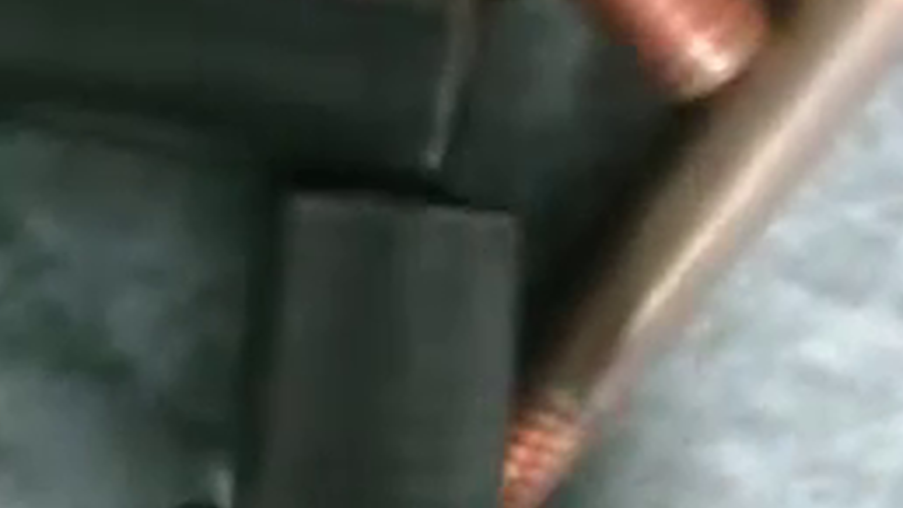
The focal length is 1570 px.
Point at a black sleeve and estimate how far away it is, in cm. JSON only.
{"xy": [369, 418], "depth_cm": 9.6}
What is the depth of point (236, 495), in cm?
10.1
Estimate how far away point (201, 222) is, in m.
0.114
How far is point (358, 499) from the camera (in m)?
0.096
